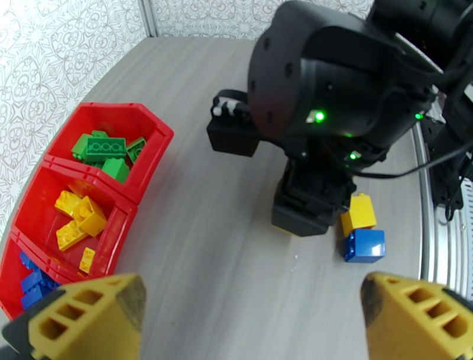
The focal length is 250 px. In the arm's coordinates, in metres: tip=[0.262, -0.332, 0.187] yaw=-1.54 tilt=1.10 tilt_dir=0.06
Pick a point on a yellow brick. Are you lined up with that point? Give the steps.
Yellow brick: pixel (360, 212)
Where the gripper would land, going straight down: (256, 314)
Error right in the picture ≈ 0.121 m
Error up in the picture ≈ 0.102 m
Picture right, in the arm's axes = (cos(yaw), sin(yaw)) = (cos(-1.54), sin(-1.54)) = (0.031, -1.000)
Picture up, in the arm's axes = (-sin(yaw), cos(yaw)) = (1.000, 0.031)
Move = error right · picture right + error up · picture up = 0.121 · (0.031, -1.000) + 0.102 · (1.000, 0.031) = (0.106, -0.118) m
Goal = tip + move = (0.262, -0.332) + (0.106, -0.118) = (0.368, -0.450) m
Length of the move = √(0.106² + (-0.118)²) = 0.159 m
Lined up (within 0.02 m)? 0.159 ≥ 0.02, so no
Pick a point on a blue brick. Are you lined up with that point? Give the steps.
Blue brick: pixel (365, 246)
Where the gripper would land, going straight down: (256, 314)
Error right in the picture ≈ 0.119 m
Error up in the picture ≈ 0.061 m
Picture right, in the arm's axes = (cos(yaw), sin(yaw)) = (cos(-1.54), sin(-1.54)) = (0.031, -1.000)
Picture up, in the arm's axes = (-sin(yaw), cos(yaw)) = (1.000, 0.031)
Move = error right · picture right + error up · picture up = 0.119 · (0.031, -1.000) + 0.061 · (1.000, 0.031) = (0.065, -0.117) m
Goal = tip + move = (0.262, -0.332) + (0.065, -0.117) = (0.327, -0.449) m
Length of the move = √(0.065² + (-0.117)²) = 0.134 m
Lined up (within 0.02 m)? 0.134 ≥ 0.02, so no
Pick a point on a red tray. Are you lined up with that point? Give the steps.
Red tray: pixel (155, 127)
Where the gripper would land, going straight down: (256, 314)
Error right in the picture ≈ -0.137 m
Error up in the picture ≈ 0.229 m
Picture right, in the arm's axes = (cos(yaw), sin(yaw)) = (cos(-1.54), sin(-1.54)) = (0.031, -1.000)
Picture up, in the arm's axes = (-sin(yaw), cos(yaw)) = (1.000, 0.031)
Move = error right · picture right + error up · picture up = -0.137 · (0.031, -1.000) + 0.229 · (1.000, 0.031) = (0.225, 0.144) m
Goal = tip + move = (0.262, -0.332) + (0.225, 0.144) = (0.487, -0.188) m
Length of the move = √(0.225² + 0.144²) = 0.267 m
Lined up (within 0.02 m)? 0.267 ≥ 0.02, so no
